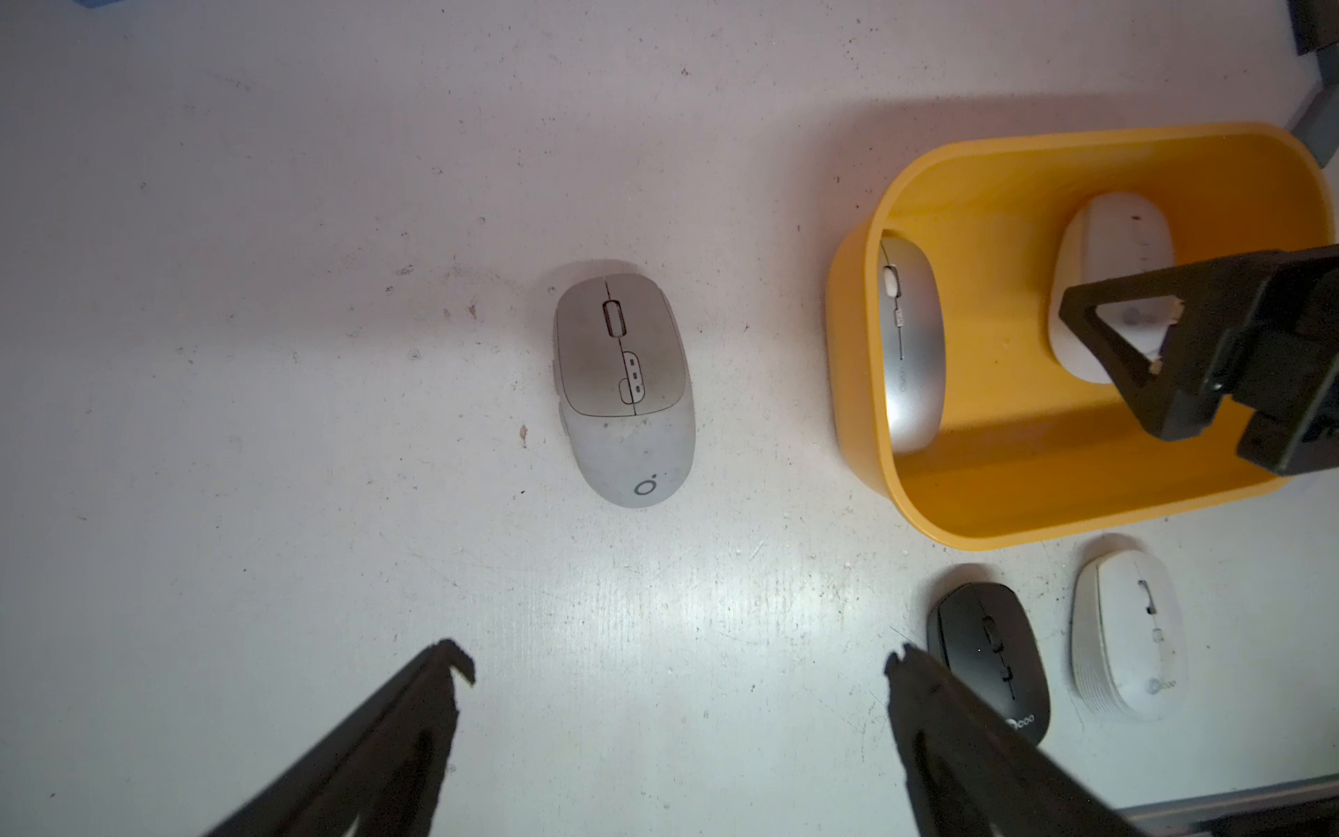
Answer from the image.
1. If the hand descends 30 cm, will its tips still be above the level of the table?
no
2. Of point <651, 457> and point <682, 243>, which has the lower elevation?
point <682, 243>
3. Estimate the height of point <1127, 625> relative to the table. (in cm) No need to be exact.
2 cm
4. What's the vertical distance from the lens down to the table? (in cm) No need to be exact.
25 cm
